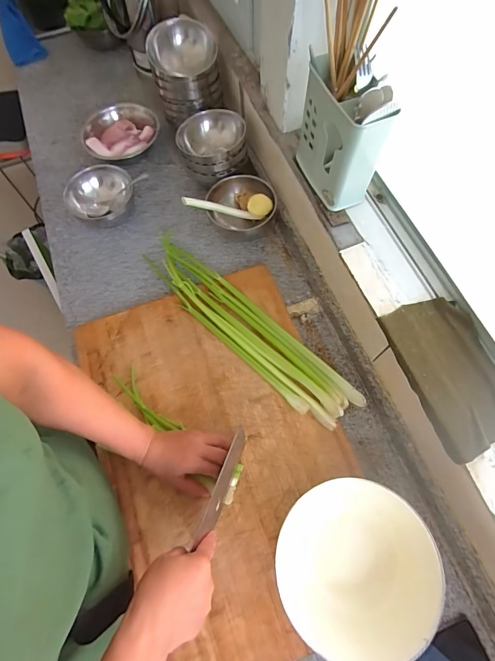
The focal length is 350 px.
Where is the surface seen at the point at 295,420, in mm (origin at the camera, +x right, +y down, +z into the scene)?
(80, 151, 583)

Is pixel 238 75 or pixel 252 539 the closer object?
pixel 252 539

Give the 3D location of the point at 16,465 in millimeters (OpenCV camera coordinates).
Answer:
(-168, 97, 253)

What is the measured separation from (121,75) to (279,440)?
111.3 centimetres

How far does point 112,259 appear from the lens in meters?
0.758

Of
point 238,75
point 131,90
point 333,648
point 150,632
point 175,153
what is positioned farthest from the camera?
point 131,90

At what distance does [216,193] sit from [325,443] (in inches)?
21.37

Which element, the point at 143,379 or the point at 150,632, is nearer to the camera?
the point at 150,632

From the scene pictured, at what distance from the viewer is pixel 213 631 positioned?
0.481m

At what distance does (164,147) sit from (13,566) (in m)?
0.888

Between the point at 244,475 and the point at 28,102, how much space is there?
117.6 cm

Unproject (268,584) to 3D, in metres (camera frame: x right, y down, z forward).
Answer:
(0.031, 0.364, 0.501)

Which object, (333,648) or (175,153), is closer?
(333,648)

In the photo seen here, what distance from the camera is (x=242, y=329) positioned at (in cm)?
64.5

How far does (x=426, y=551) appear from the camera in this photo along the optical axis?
1.441 feet

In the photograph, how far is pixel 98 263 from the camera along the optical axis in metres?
0.752

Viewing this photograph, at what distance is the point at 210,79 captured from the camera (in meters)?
0.735

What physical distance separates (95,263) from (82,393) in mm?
410

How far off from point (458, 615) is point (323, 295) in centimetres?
52.5

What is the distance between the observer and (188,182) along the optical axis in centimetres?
82.6

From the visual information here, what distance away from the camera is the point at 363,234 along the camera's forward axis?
56.2 cm

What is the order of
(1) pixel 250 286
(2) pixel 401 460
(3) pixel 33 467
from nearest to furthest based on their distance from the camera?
(3) pixel 33 467, (2) pixel 401 460, (1) pixel 250 286

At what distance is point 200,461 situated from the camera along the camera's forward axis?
50.3 cm
